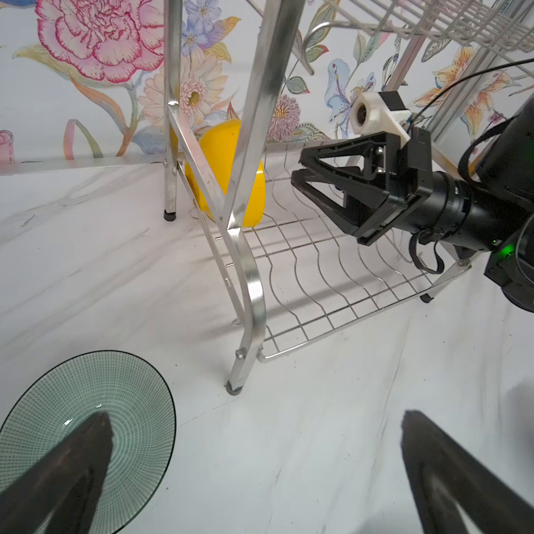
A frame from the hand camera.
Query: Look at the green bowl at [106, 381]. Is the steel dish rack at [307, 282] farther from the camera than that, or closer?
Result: farther
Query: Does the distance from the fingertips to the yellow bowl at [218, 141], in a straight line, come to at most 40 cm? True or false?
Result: true
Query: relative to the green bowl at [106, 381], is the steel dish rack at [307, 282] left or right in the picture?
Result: right
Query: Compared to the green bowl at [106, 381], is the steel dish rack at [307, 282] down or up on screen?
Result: up
